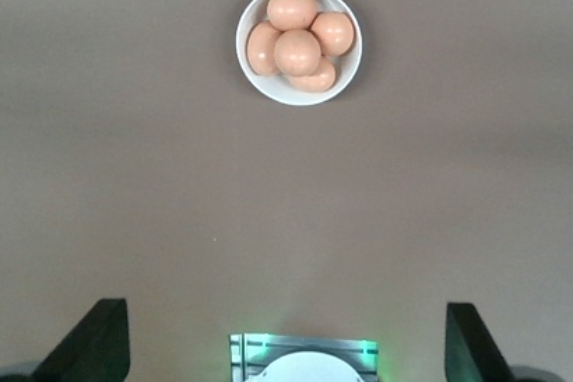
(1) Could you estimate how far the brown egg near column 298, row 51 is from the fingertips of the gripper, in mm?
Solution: 351 millimeters
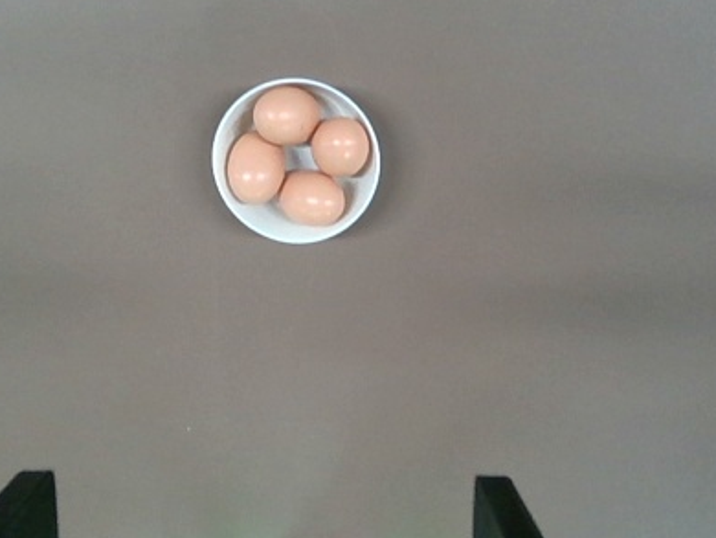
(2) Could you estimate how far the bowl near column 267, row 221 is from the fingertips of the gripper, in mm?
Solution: 373 millimeters
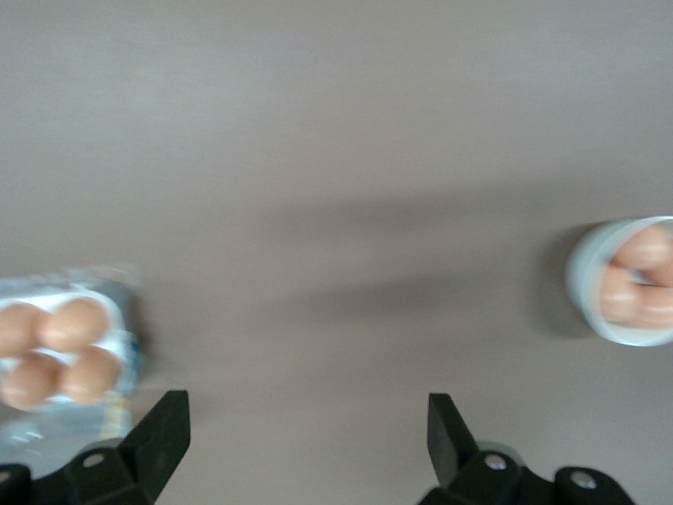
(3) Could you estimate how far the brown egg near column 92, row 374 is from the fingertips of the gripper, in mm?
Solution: 244 millimeters
